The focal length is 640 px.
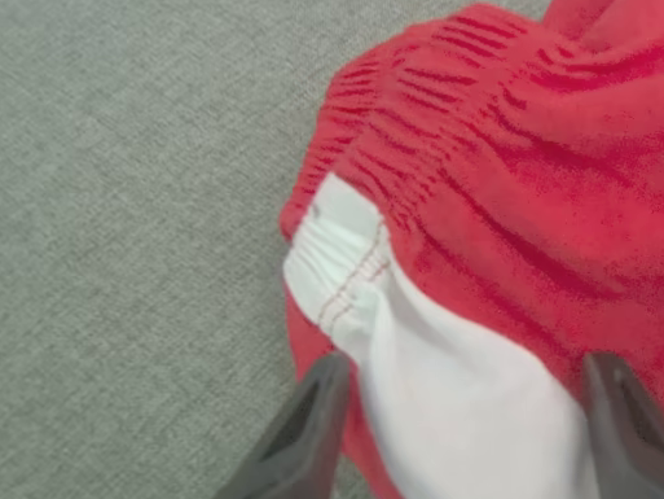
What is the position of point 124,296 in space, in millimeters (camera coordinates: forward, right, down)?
(154, -46, 11)

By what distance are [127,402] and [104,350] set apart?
0.014 meters

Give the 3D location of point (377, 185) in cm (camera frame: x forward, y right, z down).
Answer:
(12.1, 0.9, -1.2)

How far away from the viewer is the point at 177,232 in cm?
16.3

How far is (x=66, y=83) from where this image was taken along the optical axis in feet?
0.653

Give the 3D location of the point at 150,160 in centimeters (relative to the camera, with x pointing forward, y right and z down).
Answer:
(17.8, -4.6, -2.2)

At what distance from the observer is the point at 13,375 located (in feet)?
0.475

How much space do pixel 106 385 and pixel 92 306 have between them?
21 mm

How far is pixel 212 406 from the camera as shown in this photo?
0.448ft

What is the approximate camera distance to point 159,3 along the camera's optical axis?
0.720ft

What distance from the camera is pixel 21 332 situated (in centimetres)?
15.1

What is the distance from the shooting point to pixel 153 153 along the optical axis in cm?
17.9

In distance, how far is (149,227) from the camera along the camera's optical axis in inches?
6.49

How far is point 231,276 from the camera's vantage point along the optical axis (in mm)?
154

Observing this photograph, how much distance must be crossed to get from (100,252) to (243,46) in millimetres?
79
